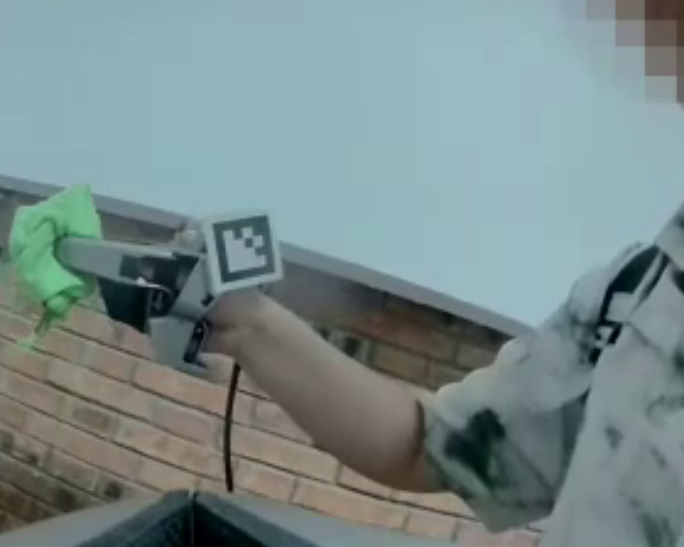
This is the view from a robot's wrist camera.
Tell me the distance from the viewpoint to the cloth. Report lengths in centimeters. 23.5
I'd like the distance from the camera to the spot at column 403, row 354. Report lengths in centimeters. 77.3
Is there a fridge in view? no
